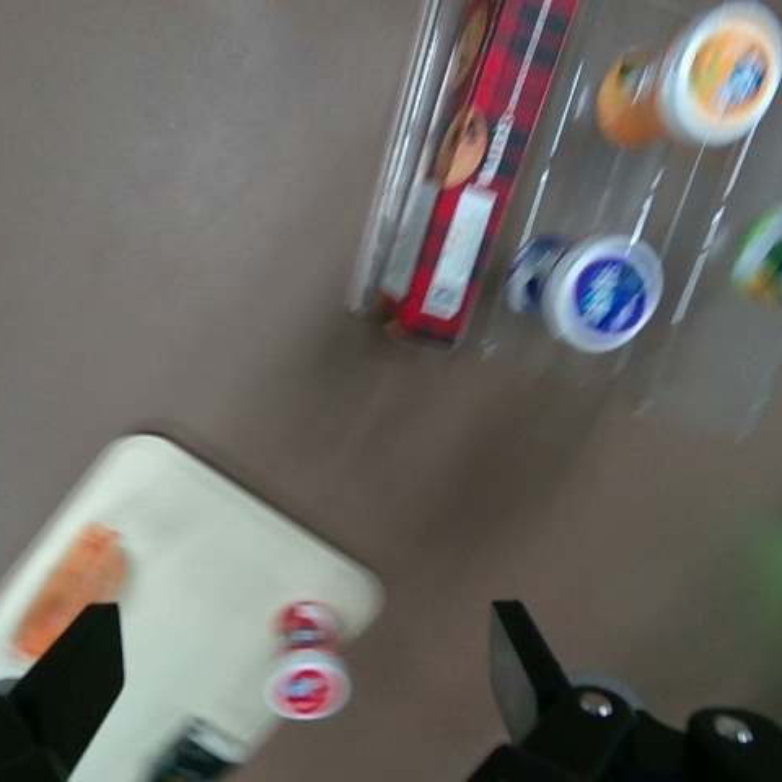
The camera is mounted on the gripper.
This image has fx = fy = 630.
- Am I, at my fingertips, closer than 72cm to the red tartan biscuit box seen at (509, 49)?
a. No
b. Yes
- b.
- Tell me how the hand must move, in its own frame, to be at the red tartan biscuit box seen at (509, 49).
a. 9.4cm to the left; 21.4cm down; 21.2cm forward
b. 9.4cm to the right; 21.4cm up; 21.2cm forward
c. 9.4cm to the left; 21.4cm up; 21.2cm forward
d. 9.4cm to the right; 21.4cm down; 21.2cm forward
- b.
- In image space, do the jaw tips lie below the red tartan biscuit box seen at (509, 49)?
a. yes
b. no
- a.
